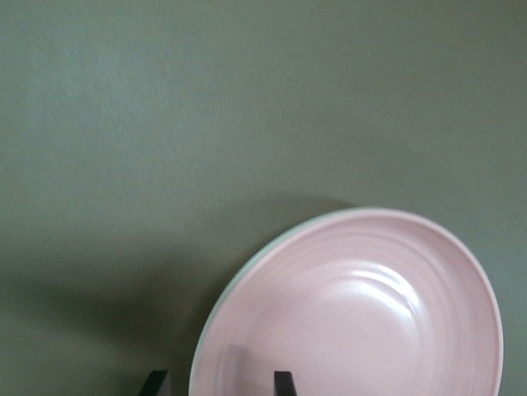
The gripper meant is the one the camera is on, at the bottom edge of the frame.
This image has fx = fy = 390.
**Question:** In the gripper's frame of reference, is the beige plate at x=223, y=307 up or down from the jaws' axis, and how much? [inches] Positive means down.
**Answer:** -1.1

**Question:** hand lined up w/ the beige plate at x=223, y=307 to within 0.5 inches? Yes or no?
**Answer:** no

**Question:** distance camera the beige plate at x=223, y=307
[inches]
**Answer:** 7.8

